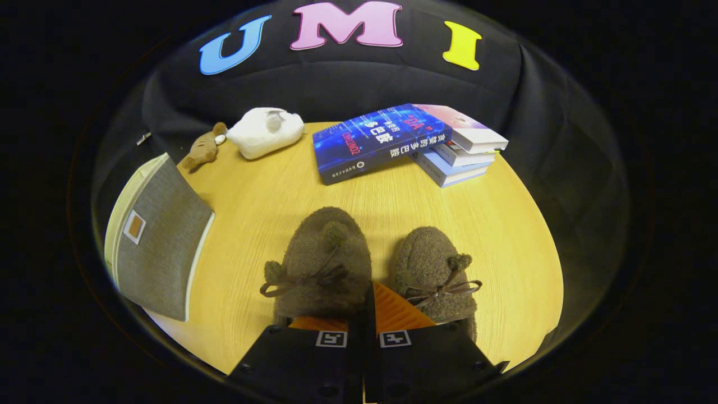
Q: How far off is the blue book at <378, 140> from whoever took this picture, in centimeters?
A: 31.5 cm
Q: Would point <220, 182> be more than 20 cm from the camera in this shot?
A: yes
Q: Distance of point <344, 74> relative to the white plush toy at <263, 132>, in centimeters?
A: 35.5 cm
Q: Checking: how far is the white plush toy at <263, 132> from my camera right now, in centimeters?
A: 33.3 cm
